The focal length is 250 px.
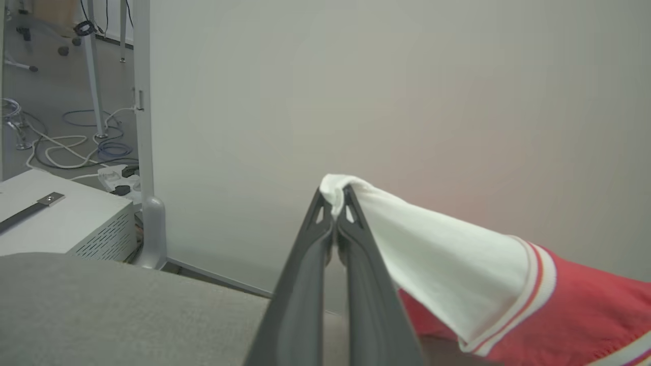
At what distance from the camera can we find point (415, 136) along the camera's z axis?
35.9 centimetres

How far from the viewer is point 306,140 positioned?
15.19 inches

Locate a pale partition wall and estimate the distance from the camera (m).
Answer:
(407, 101), 0.338 m

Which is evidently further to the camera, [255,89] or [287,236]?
[287,236]

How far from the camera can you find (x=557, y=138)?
33.0cm

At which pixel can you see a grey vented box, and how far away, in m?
(60,218), 0.467 m

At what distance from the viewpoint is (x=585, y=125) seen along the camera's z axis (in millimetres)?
317

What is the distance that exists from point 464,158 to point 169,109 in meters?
0.47

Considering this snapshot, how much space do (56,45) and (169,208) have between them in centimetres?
242.4

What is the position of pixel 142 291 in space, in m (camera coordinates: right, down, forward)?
(-0.183, 0.118, 0.242)

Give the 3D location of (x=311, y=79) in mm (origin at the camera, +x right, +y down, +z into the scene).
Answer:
(-18, -132, 344)

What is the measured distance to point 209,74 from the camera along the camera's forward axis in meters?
0.36

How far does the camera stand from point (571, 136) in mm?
326

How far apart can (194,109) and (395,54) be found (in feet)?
1.02

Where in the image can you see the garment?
(584, 305)

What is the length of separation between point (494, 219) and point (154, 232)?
0.66 meters

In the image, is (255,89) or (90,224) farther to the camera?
(90,224)

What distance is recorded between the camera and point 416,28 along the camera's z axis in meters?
0.30

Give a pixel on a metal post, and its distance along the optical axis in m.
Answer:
(143, 127), 0.422 m

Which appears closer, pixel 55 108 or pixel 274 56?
pixel 274 56

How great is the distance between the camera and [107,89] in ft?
4.71
